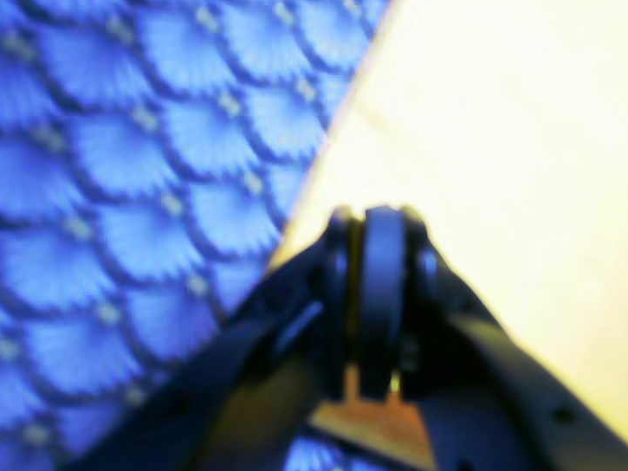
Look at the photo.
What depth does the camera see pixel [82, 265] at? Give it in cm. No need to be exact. 15 cm.
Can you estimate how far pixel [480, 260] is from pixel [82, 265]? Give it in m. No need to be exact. 0.15 m.
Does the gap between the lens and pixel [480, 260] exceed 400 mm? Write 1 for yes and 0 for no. 0
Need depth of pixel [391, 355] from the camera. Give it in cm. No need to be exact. 10 cm.
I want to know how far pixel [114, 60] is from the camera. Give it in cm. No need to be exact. 16 cm.
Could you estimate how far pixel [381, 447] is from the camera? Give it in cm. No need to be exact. 17 cm.
